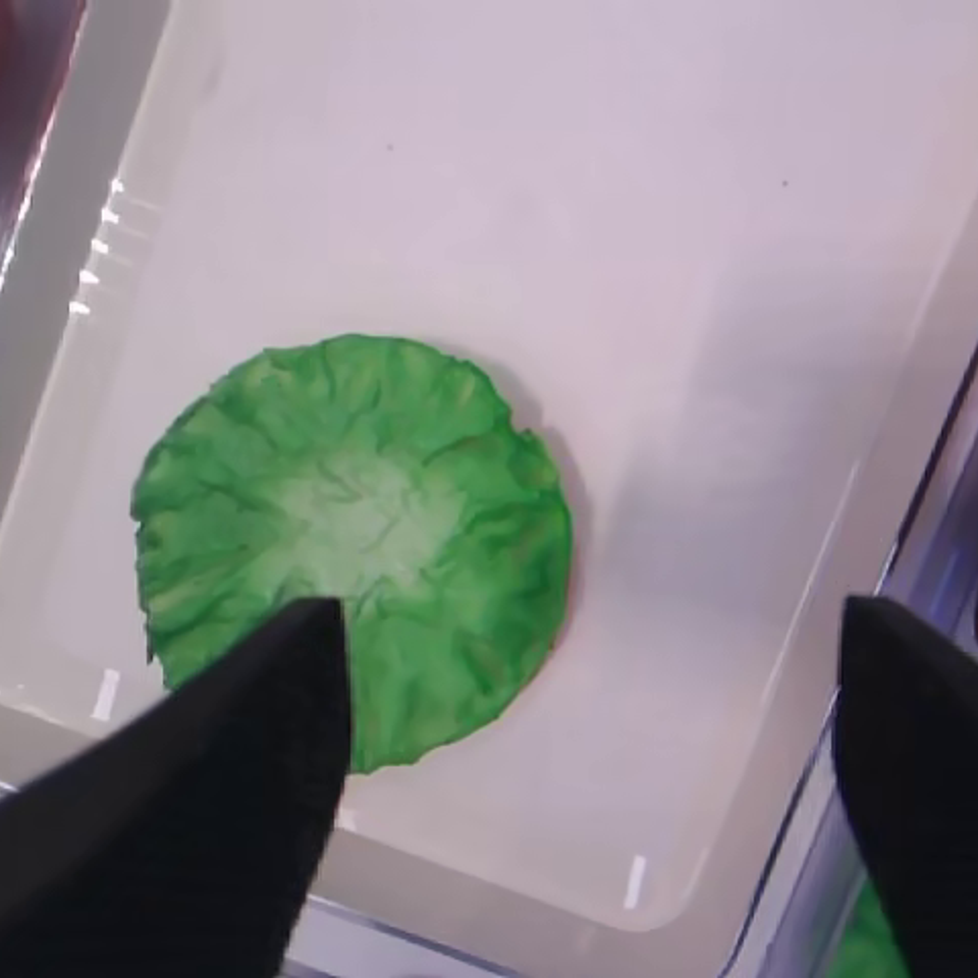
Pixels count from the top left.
Which side would I find the tray at pixel (x=632, y=225) on relative to my fingers, left or right? right
tcp to the tray at pixel (x=632, y=225) along the approach axis, how far
(in centimetres) A rough figure will do. Spell it out. eighteen centimetres
In the robot's wrist image, does the tool tip move up or down to aim at the tray at pixel (x=632, y=225)? up
